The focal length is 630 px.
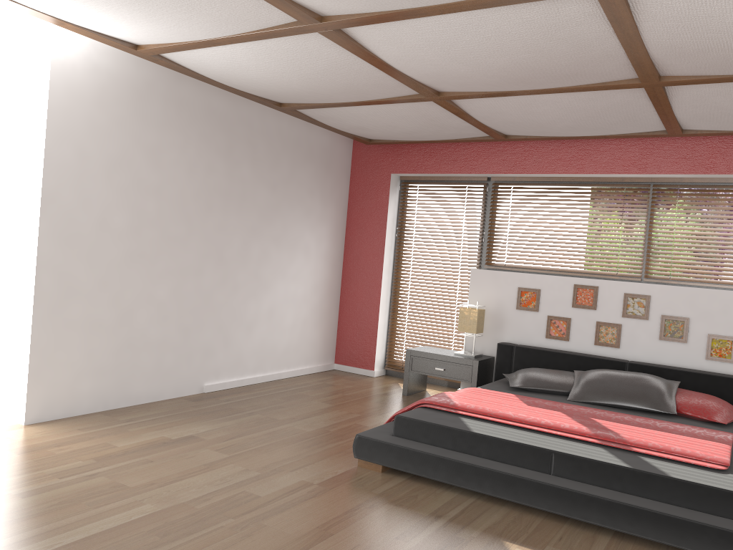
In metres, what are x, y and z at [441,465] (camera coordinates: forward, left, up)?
(3.38, -0.40, -1.02)

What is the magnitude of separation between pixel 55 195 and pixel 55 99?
59 cm

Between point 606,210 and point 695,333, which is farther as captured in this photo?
point 606,210

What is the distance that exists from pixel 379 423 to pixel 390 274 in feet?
7.47

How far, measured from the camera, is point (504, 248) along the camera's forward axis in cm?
612

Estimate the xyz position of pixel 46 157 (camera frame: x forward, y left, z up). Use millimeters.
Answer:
(3895, 1965, 722)

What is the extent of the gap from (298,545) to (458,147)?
14.4ft

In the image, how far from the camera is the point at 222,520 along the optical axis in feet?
9.17

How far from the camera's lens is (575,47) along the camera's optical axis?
125 inches

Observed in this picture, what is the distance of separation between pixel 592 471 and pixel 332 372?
150 inches

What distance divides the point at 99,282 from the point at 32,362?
66 cm

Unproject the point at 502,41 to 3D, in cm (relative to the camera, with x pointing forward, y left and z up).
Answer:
(316, -68, 116)

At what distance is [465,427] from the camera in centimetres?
355

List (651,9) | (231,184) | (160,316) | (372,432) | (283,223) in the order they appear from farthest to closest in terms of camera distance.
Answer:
(283,223) → (231,184) → (160,316) → (372,432) → (651,9)

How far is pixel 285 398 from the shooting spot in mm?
5247

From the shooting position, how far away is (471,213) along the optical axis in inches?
245

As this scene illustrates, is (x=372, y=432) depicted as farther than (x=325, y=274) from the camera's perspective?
No

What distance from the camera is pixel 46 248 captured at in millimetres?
3947

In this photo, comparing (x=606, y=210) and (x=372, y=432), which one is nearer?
(x=372, y=432)

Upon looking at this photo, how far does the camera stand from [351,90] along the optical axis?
4332 millimetres

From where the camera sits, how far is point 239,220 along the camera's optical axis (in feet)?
17.7

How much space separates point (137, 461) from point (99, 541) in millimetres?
967

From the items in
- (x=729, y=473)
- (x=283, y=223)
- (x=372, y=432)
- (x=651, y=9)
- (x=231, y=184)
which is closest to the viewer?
(x=651, y=9)
